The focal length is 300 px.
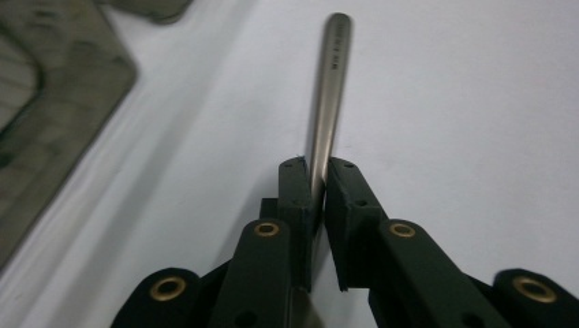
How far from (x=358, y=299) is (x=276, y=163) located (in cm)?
5.7

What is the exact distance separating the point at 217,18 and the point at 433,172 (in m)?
0.124

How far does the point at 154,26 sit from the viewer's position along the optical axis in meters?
0.143

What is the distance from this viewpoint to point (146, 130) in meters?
0.121

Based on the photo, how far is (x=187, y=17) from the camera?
0.480 ft

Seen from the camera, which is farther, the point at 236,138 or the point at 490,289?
the point at 236,138

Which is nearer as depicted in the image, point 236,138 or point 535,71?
point 236,138

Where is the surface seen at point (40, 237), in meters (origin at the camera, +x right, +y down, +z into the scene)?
(-0.087, 0.026, 0.103)

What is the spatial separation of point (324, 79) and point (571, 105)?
0.116 meters

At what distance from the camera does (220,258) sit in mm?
103

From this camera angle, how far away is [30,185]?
9.7cm

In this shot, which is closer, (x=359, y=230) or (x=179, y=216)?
(x=359, y=230)

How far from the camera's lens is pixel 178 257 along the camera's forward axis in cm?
10.3

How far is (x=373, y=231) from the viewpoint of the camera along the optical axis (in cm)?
7.3

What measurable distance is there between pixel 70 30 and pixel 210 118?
2.10 inches

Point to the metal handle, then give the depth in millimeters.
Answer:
(327, 103), 128 millimeters

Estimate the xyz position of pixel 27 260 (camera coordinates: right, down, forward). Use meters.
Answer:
(-0.089, 0.033, 0.100)

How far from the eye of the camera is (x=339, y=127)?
12.6 centimetres
